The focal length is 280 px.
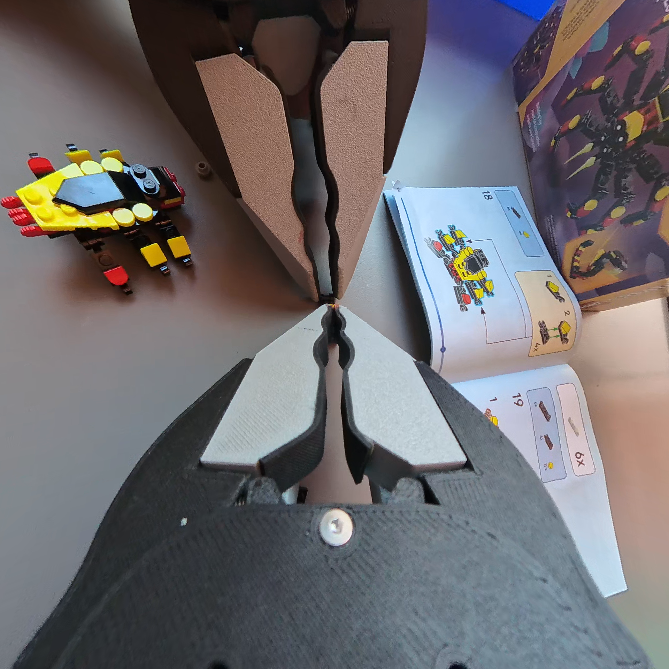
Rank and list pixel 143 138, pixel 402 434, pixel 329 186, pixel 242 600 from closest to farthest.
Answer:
pixel 242 600
pixel 402 434
pixel 329 186
pixel 143 138

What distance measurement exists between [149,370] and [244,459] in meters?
0.104

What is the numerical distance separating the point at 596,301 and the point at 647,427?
98mm

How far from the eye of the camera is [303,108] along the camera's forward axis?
138 millimetres

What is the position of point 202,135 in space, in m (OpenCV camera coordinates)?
(-0.047, -0.071, 0.100)

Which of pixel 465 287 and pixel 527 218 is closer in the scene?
pixel 465 287

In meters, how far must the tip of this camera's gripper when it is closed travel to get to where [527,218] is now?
0.152

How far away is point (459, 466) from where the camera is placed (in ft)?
0.211

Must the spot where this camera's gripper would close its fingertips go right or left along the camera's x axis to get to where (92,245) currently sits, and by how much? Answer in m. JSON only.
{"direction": "left", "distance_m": 0.110}

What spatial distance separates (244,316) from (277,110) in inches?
3.62

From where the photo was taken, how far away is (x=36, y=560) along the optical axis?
4.69 inches

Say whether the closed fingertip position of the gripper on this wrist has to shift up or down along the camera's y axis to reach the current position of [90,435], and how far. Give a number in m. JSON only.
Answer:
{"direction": "down", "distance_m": 0.061}

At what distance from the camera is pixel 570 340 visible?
0.564 ft

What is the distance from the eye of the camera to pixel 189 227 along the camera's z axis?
15.5cm

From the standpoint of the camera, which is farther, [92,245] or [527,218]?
[527,218]

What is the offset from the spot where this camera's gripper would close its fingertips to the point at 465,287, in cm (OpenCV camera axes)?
(7.5, -1.2, 0.7)

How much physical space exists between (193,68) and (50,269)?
4.69 inches

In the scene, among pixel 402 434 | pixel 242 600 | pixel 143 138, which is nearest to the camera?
pixel 242 600

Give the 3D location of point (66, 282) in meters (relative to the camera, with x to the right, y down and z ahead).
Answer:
(-0.133, -0.026, 0.139)

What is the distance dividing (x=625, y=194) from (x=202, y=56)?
20.3cm

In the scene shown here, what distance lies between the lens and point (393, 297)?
170 millimetres

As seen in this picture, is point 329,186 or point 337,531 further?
point 329,186

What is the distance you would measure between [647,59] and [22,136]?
316mm

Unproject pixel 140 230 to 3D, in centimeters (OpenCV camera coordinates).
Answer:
(-9.5, -5.1, 13.7)

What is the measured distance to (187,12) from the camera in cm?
8.3

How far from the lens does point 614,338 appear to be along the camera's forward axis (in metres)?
0.195

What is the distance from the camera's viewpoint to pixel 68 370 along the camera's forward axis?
0.133 m
